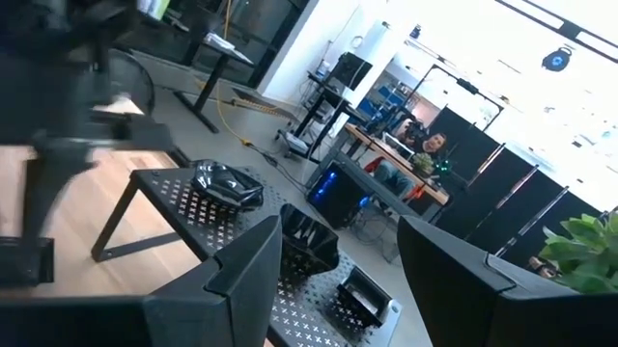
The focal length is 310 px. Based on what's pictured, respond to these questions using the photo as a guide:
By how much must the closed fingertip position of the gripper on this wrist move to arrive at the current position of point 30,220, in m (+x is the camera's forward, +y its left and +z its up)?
(0.082, 0.186, -0.011)

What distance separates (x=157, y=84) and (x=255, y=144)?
1.191m

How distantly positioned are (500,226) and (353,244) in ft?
8.836

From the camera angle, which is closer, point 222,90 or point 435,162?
point 435,162

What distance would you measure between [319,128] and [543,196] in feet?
10.366

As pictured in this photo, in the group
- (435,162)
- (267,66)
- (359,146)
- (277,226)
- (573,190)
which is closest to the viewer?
(277,226)

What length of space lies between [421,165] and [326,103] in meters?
1.510

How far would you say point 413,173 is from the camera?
303.8 centimetres

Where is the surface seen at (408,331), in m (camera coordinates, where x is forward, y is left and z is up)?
(2.301, -0.696, -1.170)

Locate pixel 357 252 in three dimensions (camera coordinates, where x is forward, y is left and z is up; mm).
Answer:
(2859, -391, -720)

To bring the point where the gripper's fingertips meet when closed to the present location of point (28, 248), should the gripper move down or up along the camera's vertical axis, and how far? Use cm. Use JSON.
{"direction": "down", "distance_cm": 2.9}

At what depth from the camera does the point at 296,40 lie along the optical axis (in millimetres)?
4802

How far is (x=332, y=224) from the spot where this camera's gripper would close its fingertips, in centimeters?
296.5

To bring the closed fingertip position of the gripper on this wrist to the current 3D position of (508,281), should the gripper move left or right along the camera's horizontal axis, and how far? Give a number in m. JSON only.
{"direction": "right", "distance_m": 0.027}

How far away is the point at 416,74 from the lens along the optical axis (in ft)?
15.591

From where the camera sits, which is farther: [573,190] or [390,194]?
[573,190]

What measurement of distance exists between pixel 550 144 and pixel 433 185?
7.478ft

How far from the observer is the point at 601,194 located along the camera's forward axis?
393.4cm

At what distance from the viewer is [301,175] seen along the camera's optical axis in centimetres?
355.0

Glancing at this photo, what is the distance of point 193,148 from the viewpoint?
8.668 ft

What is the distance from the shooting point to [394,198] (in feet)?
10.187

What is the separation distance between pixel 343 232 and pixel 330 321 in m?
2.723

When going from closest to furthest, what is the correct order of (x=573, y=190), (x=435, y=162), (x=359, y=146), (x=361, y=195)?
(x=361, y=195) < (x=435, y=162) < (x=359, y=146) < (x=573, y=190)

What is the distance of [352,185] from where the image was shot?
2.983m

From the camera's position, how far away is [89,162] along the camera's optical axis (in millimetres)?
201

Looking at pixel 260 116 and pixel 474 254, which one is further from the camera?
pixel 260 116

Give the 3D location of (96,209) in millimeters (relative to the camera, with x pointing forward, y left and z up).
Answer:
(438, 310, -51)
